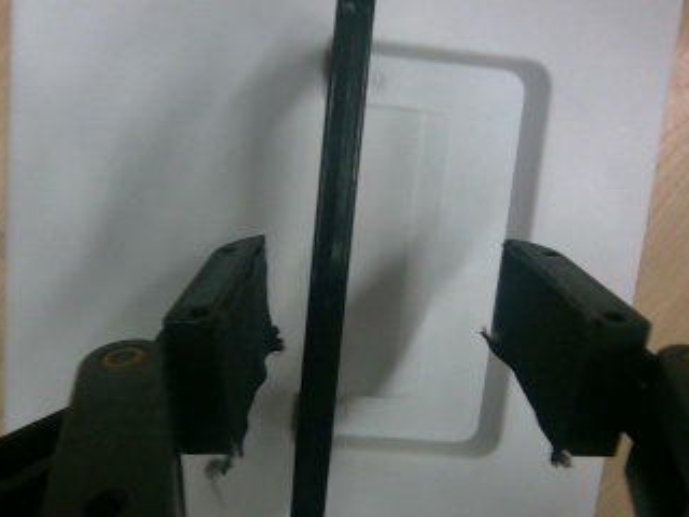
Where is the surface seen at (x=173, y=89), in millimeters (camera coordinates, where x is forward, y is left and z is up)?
(131, 49, 48)

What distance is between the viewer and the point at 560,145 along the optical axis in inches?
5.34

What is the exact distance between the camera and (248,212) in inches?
5.33

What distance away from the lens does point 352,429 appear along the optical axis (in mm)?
143

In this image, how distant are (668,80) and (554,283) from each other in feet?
0.309

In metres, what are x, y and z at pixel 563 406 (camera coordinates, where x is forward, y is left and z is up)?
(0.077, -0.036, -0.024)

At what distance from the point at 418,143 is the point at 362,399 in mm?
78

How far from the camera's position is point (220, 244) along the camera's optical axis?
136mm

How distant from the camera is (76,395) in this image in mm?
62

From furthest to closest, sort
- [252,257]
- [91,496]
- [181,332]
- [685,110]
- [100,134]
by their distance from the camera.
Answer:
[685,110] > [100,134] > [252,257] > [181,332] > [91,496]

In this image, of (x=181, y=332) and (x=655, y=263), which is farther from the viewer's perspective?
(x=655, y=263)

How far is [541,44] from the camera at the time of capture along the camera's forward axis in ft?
0.435

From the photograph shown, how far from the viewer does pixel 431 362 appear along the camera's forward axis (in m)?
0.142

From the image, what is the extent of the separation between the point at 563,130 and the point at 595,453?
3.68 inches

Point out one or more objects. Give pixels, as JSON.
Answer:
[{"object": "thin black handle", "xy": [336, 248]}]

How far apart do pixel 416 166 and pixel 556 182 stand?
1.63 inches

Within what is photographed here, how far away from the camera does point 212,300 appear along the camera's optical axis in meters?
0.076

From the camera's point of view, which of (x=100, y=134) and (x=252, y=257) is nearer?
(x=252, y=257)
